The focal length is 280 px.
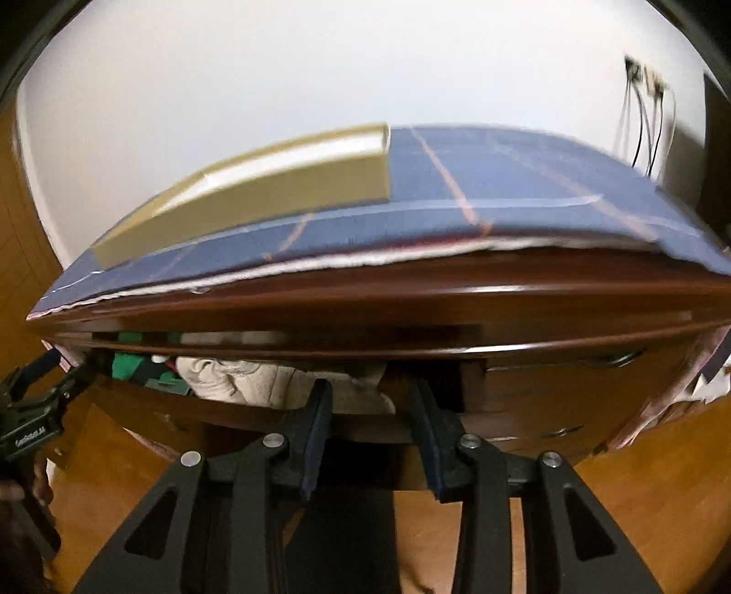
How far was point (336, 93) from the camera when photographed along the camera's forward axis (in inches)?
17.55

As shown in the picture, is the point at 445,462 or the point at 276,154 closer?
the point at 445,462

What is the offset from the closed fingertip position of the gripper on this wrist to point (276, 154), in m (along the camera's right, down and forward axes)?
(-0.126, -0.258, 0.197)

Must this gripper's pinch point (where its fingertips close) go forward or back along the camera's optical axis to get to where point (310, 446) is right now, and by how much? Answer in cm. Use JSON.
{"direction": "back", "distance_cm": 5.1}

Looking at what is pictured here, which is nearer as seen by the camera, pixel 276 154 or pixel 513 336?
pixel 513 336

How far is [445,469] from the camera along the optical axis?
69mm

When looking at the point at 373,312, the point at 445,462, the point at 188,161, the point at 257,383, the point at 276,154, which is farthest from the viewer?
the point at 188,161

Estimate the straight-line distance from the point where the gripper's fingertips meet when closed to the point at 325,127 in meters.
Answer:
0.586

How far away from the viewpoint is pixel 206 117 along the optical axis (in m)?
0.468

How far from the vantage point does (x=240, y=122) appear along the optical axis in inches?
19.25

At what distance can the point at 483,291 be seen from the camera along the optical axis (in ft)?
0.271

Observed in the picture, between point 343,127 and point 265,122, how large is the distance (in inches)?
7.10

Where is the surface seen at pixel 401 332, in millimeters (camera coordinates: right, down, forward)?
(12, 6, 98)

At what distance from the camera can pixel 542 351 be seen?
98 millimetres

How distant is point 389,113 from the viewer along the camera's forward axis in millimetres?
471

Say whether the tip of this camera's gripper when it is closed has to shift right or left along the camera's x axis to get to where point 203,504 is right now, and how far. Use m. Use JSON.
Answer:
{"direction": "left", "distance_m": 0.046}

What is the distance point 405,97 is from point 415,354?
57.3cm

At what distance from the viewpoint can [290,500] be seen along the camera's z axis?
0.063 metres

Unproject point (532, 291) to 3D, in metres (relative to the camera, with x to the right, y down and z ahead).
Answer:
(0.054, -0.008, 0.080)

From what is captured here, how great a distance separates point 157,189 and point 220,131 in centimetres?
29.5

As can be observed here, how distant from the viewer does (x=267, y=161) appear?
329mm

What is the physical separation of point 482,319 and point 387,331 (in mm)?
33

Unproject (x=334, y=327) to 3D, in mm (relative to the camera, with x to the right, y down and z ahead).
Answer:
(-12, 4, 99)

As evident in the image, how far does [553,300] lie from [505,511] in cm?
6.8

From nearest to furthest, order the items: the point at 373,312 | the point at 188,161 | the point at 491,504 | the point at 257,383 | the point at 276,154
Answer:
the point at 491,504
the point at 373,312
the point at 257,383
the point at 276,154
the point at 188,161

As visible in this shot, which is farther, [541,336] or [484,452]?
[541,336]
